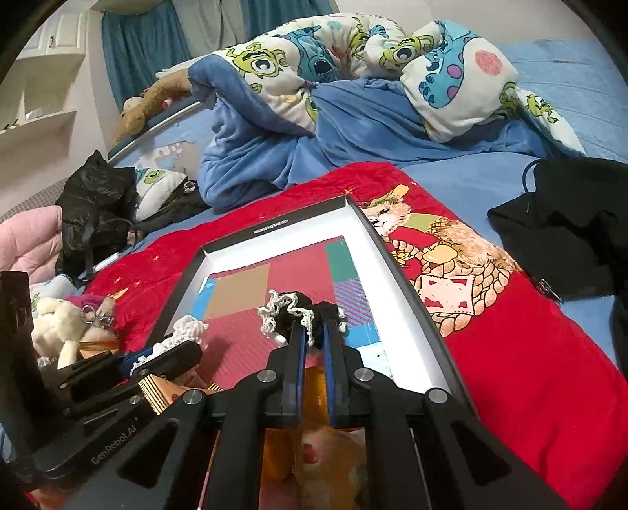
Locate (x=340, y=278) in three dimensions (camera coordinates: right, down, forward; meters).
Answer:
(0.024, 0.011, 0.211)

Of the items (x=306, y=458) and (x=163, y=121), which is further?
(x=163, y=121)

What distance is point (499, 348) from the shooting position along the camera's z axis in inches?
4.24

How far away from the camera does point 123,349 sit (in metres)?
0.232

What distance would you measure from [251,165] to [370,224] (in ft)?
1.739

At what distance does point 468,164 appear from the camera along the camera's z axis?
1.344 ft

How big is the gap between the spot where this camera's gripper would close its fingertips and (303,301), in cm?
1.8

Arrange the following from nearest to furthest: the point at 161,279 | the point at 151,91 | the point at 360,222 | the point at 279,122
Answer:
the point at 360,222 < the point at 161,279 < the point at 279,122 < the point at 151,91

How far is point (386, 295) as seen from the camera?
0.174 meters

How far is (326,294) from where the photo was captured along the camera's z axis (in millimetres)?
200

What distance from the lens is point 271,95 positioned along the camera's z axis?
0.520 m

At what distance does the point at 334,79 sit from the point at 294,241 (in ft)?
2.537

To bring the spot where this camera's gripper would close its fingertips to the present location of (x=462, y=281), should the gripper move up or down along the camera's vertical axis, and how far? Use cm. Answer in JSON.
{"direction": "up", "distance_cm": 2.4}

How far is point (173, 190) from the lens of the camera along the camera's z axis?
1002mm

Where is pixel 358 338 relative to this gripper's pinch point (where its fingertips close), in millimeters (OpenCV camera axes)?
(29, 11, 23)

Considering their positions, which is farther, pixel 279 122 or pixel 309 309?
pixel 279 122

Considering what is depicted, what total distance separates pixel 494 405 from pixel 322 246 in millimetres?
226

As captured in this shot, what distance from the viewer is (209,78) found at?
0.487m

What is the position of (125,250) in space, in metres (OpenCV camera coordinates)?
(-0.734, -0.062, 0.736)

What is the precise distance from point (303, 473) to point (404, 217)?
27.4 centimetres

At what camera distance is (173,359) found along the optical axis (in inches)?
5.06

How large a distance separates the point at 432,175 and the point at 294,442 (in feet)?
1.546

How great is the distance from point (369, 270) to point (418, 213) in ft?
0.403

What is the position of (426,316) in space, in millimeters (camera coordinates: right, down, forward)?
(59, 26, 114)

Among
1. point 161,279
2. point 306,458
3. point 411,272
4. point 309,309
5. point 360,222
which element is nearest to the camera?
point 306,458

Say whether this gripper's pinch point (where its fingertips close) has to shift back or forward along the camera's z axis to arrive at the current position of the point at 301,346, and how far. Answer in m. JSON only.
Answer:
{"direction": "back", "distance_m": 0.032}
